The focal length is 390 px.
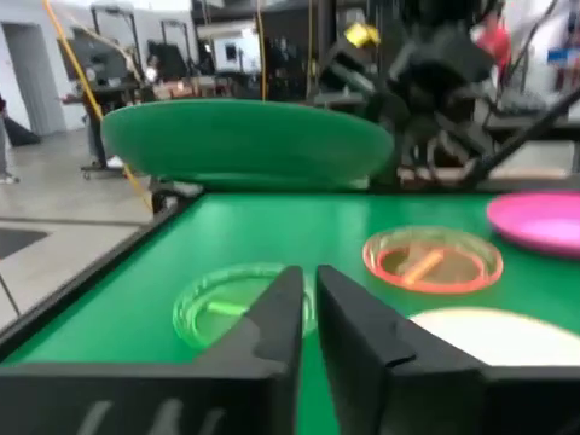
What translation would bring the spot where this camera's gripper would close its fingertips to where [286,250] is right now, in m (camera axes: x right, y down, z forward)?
(-0.010, 0.025, 0.427)

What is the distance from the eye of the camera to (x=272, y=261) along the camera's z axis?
0.508 metres

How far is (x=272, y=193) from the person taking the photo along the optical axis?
2.531 ft

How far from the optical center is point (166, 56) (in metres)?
4.351

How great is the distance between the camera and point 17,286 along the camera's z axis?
6.779 ft

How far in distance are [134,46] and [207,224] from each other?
4.521 m

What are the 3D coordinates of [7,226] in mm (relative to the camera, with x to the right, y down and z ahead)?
(-2199, 70, 2924)

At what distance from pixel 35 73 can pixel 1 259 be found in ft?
12.693

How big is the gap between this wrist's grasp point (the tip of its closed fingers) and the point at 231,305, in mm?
322

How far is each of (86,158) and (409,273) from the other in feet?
16.428

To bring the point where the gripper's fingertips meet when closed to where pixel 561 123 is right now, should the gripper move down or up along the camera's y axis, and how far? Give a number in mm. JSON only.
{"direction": "up", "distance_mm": 226}

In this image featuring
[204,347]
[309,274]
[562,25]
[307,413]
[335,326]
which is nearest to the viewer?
[335,326]

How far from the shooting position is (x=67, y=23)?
13.953ft

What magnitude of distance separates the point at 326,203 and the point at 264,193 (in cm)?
14.0

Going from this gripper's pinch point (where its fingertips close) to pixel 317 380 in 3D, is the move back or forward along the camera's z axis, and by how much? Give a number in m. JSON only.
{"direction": "forward", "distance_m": 0.201}

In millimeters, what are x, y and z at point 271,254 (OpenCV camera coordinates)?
(-26, 50, 528)

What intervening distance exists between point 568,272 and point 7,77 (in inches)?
249.97

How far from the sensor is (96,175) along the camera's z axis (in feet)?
13.497

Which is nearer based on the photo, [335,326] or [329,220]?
[335,326]

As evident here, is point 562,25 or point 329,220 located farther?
point 562,25

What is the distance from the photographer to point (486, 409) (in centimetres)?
3.7

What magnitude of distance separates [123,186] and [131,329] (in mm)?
3642

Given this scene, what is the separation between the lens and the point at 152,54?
168.52 inches

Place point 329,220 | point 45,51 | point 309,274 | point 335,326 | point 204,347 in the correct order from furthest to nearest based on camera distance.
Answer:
point 45,51, point 329,220, point 309,274, point 204,347, point 335,326

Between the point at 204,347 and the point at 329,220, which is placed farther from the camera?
the point at 329,220

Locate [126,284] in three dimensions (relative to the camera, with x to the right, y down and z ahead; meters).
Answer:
(-0.202, 0.083, 0.472)

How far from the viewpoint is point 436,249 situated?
1.661 ft
